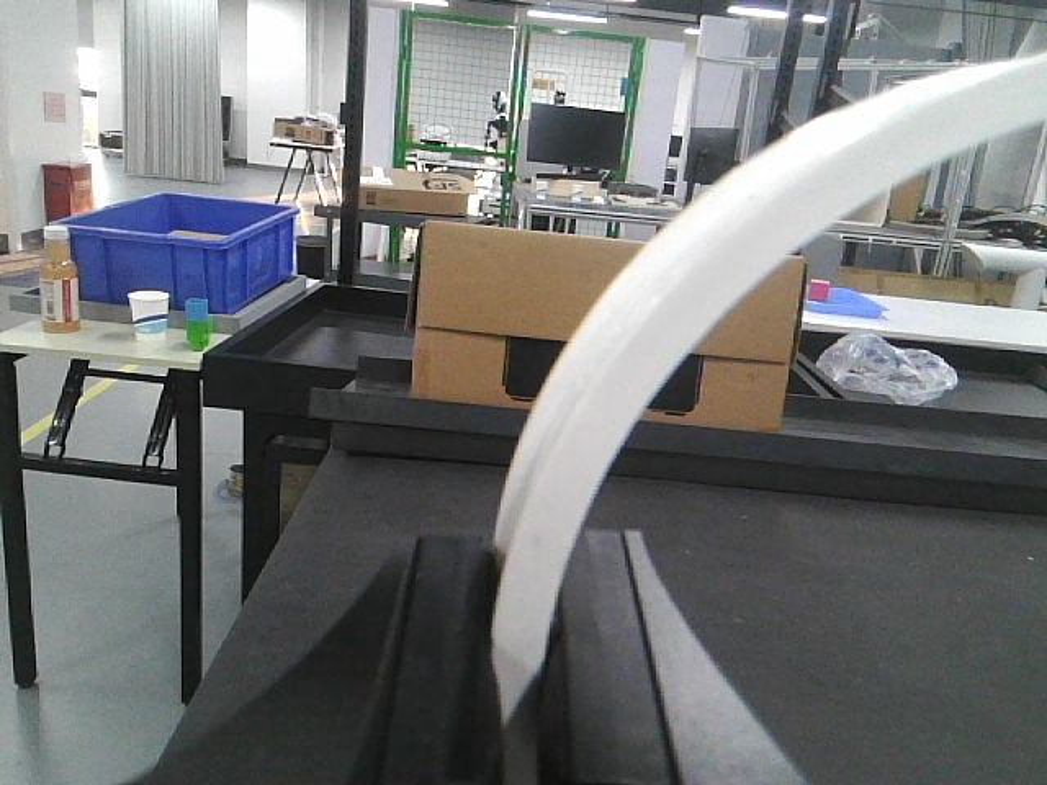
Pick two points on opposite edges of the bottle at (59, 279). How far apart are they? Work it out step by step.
Actual size ≈ 18.4 cm
Endpoints: (59, 224), (59, 332)
Apparent size = 332 - 224 = 108 px
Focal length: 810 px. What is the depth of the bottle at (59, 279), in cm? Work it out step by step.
Depth = focal length * actual size / apparent size = 810 * 18.4 / 108 = 138.0 cm
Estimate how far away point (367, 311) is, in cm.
187.9
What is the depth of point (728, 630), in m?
0.72
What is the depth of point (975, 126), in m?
0.08
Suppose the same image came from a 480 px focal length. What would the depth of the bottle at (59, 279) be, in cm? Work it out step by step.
Depth = focal length * actual size / apparent size = 480 * 18.4 / 108 = 81.8 cm
